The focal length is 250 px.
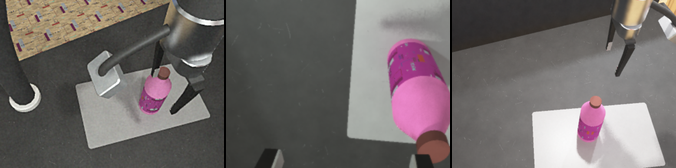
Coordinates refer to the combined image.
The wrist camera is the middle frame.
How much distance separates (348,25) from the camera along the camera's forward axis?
1.162 feet

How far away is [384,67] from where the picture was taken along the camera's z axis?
1.247 ft

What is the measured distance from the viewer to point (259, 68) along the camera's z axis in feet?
1.342

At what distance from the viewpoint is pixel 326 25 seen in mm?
358

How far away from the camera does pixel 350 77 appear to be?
0.398m

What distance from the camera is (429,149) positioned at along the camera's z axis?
0.200 meters

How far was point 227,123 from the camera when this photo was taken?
1.590 feet
